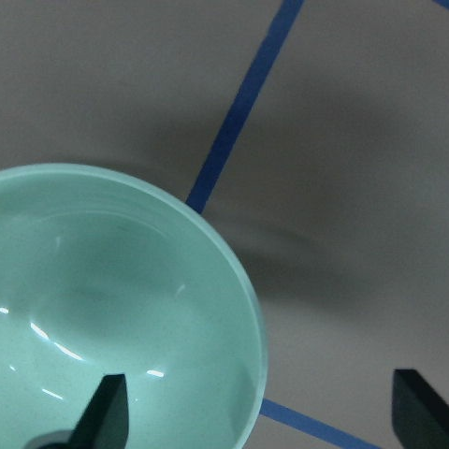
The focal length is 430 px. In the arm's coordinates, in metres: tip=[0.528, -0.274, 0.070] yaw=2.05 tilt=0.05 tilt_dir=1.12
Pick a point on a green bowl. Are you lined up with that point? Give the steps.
Green bowl: at (69, 275)
Spot straight below the gripper: (243, 314)
Offset right in the picture ≈ -0.085 m
Offset up in the picture ≈ 0.026 m
Picture right, in the arm's axes = (cos(yaw), sin(yaw)) = (cos(2.05), sin(2.05)) = (-0.461, 0.887)
Picture up, in the arm's axes = (-sin(yaw), cos(yaw)) = (-0.887, -0.461)
Move = offset right × picture right + offset up × picture up = -0.085 × (-0.461, 0.887) + 0.026 × (-0.887, -0.461) = (0.016, -0.087) m
Target = tip + move = (0.528, -0.274) + (0.016, -0.087) = (0.544, -0.361) m
Length of the move = √(0.016² + (-0.087)²) = 0.088 m
Lined up (within 0.02 m)? 0.088 ≥ 0.02, so no
